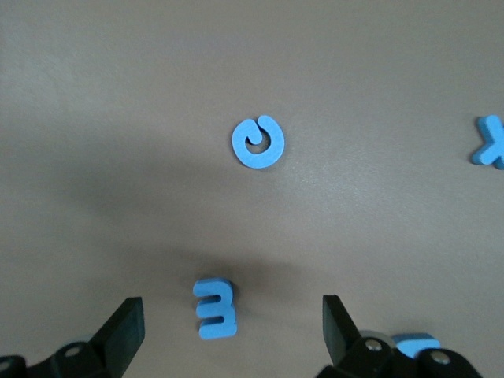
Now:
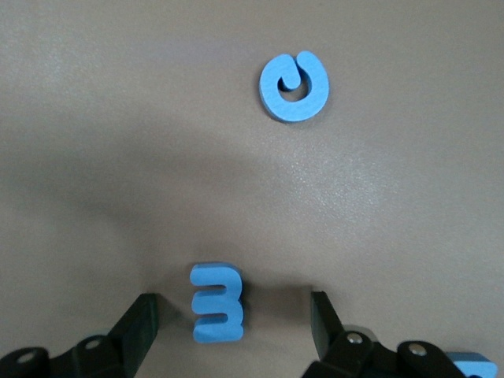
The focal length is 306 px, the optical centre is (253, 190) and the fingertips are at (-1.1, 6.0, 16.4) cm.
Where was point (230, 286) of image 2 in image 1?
[224, 295]
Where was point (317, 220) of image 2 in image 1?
[287, 234]
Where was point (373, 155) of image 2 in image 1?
[325, 189]
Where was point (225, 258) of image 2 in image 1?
[218, 272]
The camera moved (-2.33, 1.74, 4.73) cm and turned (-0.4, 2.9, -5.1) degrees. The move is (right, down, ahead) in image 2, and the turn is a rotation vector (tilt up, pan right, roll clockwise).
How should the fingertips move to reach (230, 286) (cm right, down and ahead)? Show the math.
In image 1: (224, 295)
Lens distortion: small
Without the rotation = (224, 295) rotated by (0.4, -2.9, 5.1) degrees = (199, 290)
Parallax in x = 199 - 230 = -31 px
Pixels from centre = 199 - 253 = -54 px
Depth = (focal length · move right - pixels from centre · move ahead) / parallax = (306 · (-2.33) - (-54) · 4.73) / (-31) = (-712.98 - (-255.42)) / (-31) = -457.56 / (-31) = 14.8 cm
Right of the camera = (x - centre x) · depth / focal length = (230 - 253) · 14.8 / 306 = -1.1 cm
Down from the camera = (y - centre y) · depth / focal length = (286 - 190) · 14.8 / 306 = 4.6 cm
From the fingertips = (right, down, depth) - fingertips = (-1.1, 4.6, 14.8) - (-1.1, 6.0, 16.4) = (0.0, -1.4, -1.6) cm
Would the fingertips close on that exact spot? maybe
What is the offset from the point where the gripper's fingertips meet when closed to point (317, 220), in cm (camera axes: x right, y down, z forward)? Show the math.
In image 1: (287, 234)
Lens distortion: small
Without the rotation = (287, 234) rotated by (0.4, -2.9, 5.1) degrees = (267, 234)
Parallax in x = 267 - 317 = -50 px
Pixels from centre = 267 - 253 = 14 px
Depth = (focal length · move right - pixels from centre · move ahead) / parallax = (306 · (-2.33) - 14 · 4.73) / (-50) = (-712.98 - 66.22) / (-50) = -779.2 / (-50) = 15.6 cm
Right of the camera = (x - centre x) · depth / focal length = (317 - 253) · 15.6 / 306 = 3.3 cm
Down from the camera = (y - centre y) · depth / focal length = (220 - 190) · 15.6 / 306 = 1.5 cm
From the fingertips = (right, down, depth) - fingertips = (3.3, 1.5, 15.6) - (-1.1, 6.0, 16.4) = (4.4, -4.5, -0.8) cm
Would the fingertips close on that exact spot? no
